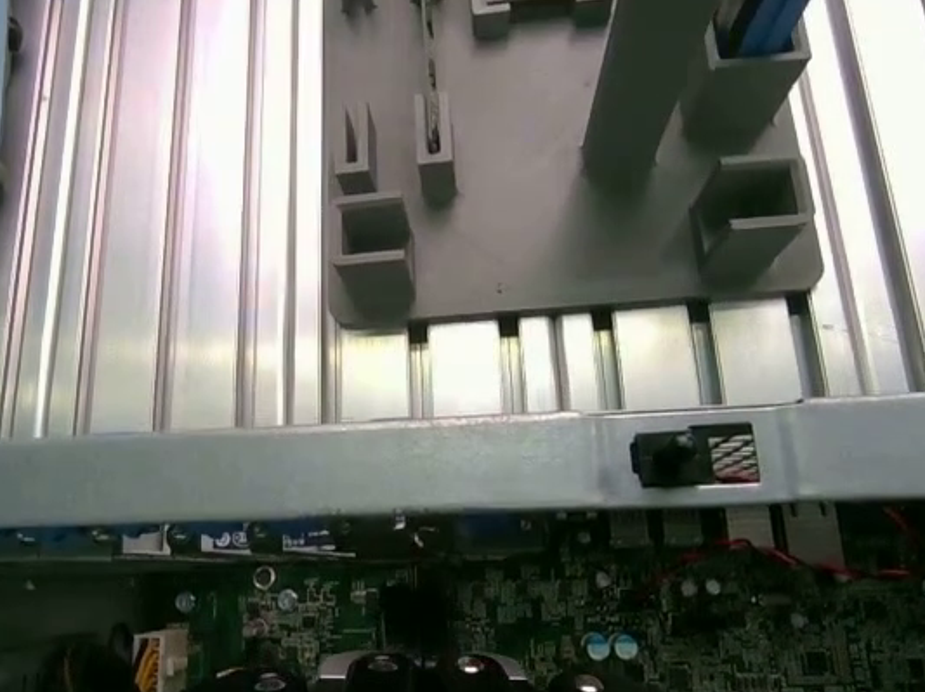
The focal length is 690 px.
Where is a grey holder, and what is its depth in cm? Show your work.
Location: (754, 208)
Edge pixels: (691, 221), (811, 221)
Size in the image = 811 - 691 = 120 px
Actual size ~ 4.7 cm
Distance from the camera = focal length * actual size / size in the image = 690 * 4.7 / 120 = 27.0 cm
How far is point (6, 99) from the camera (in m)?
0.37
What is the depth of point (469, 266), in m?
0.30
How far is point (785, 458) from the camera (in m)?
0.11
